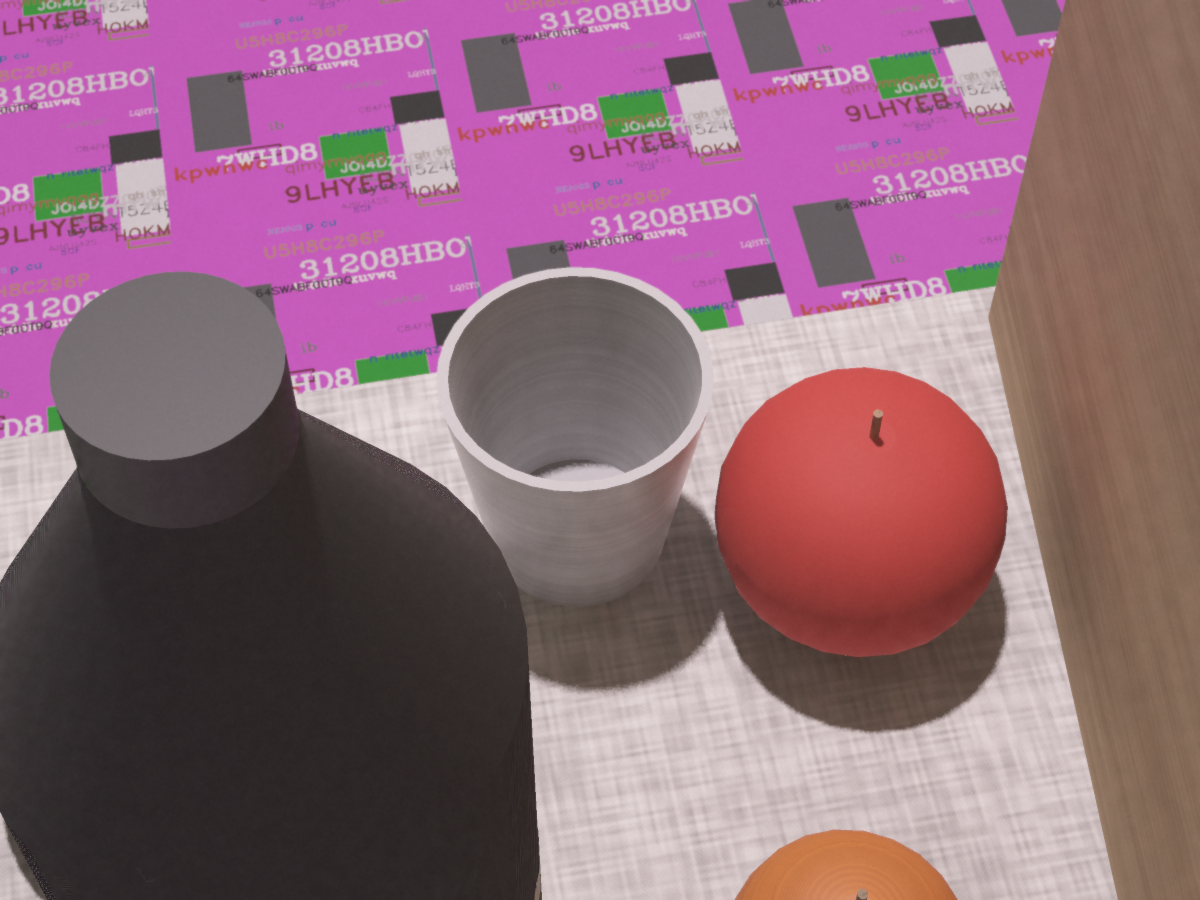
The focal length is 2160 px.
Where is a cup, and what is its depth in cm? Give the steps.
Position in the image: (576, 416)
Edge pixels: (437, 389), (687, 471)
Span in the image = sqrt((687 - 437)^2 + (471 - 389)^2) = 263 px
Real span: about 6.9 cm
Distance = focal length * real span / span in the image = 2160 * 6.9 / 263 = 56.7 cm
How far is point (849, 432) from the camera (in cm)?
56.0
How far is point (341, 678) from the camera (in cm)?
30.5
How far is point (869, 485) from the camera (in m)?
0.553
